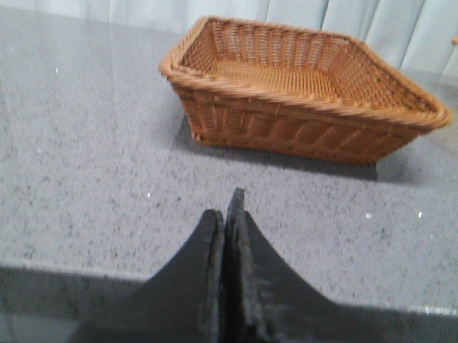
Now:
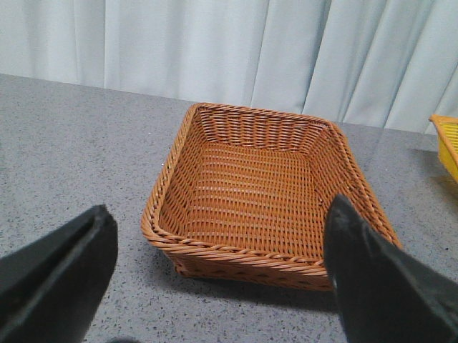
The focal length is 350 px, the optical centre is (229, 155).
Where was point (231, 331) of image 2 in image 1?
[259, 185]
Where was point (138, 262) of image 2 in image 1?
[154, 132]
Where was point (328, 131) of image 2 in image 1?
[349, 44]
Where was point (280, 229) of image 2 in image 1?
hidden
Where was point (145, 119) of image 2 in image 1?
[153, 43]
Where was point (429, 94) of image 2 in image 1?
[448, 29]
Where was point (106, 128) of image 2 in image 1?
[113, 45]
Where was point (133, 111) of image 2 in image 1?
[140, 37]
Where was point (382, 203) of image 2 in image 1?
hidden
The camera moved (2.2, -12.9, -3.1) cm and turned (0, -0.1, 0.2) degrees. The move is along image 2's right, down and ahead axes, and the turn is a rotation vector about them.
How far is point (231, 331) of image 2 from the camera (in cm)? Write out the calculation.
Same point in image 1: (259, 185)
Lens distortion: small
Without the rotation = (259, 185) rotated by (0, 0.1, -0.2) degrees = (260, 185)
Parallax in y = 185 − 331 = -146 px
Pixels from centre = 185 − 155 = 30 px
Depth = (focal length × move down − pixels from centre × move ahead) ÷ parallax = (350 × (-12.9) − 30 × (-3.1)) ÷ (-146) = (-4515 − (-93)) ÷ (-146) = -4422 ÷ (-146) = 30.3 cm
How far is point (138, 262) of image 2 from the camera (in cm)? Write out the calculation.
Same point in image 1: (154, 132)
Lens distortion: small
Without the rotation = (154, 132) rotated by (0, 0.1, -0.2) degrees = (155, 132)
Parallax in y = 132 − 262 = -130 px
Pixels from centre = 132 − 155 = -23 px
Depth = (focal length × move down − pixels from centre × move ahead) ÷ parallax = (350 × (-12.9) − (-23) × (-3.1)) ÷ (-130) = (-4515 − 71.3) ÷ (-130) = -4586.3 ÷ (-130) = 35.3 cm
